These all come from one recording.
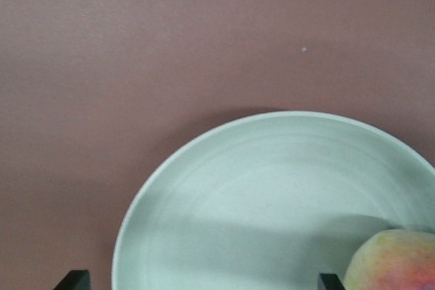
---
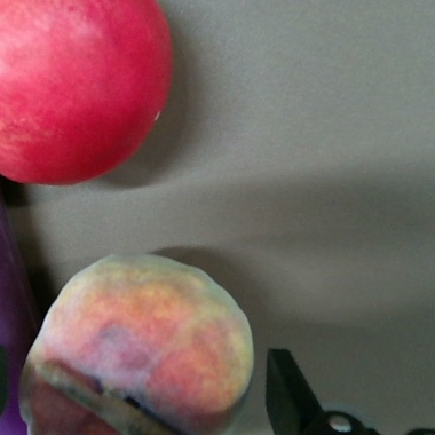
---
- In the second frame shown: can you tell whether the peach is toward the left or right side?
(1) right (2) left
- 2
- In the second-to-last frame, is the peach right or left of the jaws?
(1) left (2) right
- 2
